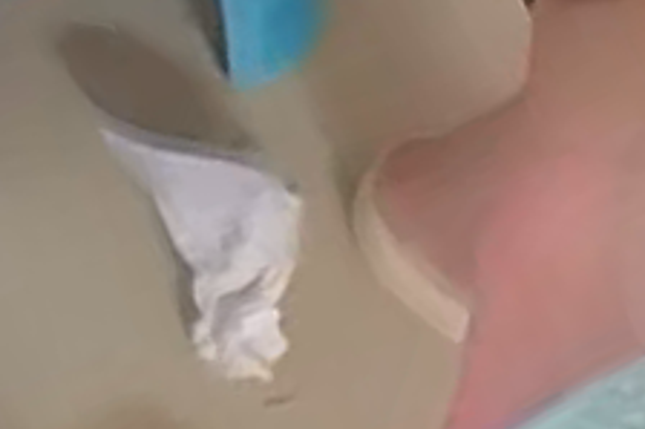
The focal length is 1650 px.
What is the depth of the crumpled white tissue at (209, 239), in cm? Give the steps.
Edges: (161, 135), (267, 382)
Actual span ~ 12.3 cm
Span in the image = sqrt((267 - 161)**2 + (382 - 135)**2) = 269 px
Distance = focal length * actual span / span in the image = 1650 * 12.3 / 269 = 75.4 cm
